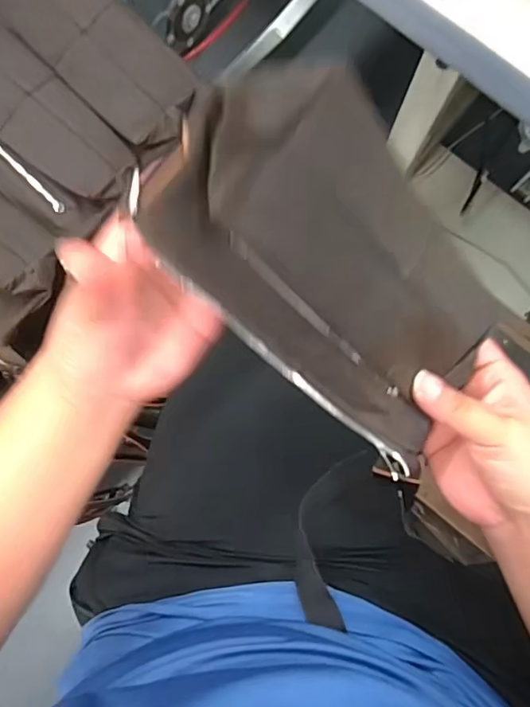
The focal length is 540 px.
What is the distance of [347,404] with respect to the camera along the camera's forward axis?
0.32 m

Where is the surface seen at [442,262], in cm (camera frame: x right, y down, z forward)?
(9.8, -5.0, 29.8)

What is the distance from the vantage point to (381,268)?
0.896 ft

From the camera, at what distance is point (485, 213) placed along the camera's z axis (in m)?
1.07

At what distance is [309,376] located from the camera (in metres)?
0.30

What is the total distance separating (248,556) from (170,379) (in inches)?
7.37

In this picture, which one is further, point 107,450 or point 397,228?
point 107,450

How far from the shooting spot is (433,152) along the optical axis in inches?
42.33

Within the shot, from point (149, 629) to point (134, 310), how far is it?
263mm

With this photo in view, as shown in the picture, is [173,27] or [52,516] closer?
[52,516]

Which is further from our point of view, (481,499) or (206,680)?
(481,499)

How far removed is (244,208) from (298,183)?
0.084 ft

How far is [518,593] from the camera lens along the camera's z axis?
1.217 ft

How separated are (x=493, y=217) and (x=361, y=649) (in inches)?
36.44

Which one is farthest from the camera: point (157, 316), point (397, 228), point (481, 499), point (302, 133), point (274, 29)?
point (274, 29)

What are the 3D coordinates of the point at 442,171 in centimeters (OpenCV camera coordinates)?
(35.5, -36.5, 108.8)

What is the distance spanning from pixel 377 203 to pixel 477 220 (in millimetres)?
921

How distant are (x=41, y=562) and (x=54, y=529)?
0.02 meters

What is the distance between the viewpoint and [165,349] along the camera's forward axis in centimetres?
32.5

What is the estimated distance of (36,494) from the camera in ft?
1.03

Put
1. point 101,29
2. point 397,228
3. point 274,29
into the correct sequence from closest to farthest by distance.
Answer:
point 397,228 → point 101,29 → point 274,29

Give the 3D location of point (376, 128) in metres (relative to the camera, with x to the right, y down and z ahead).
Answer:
(0.050, -0.101, 0.244)

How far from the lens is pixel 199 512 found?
1.571 ft
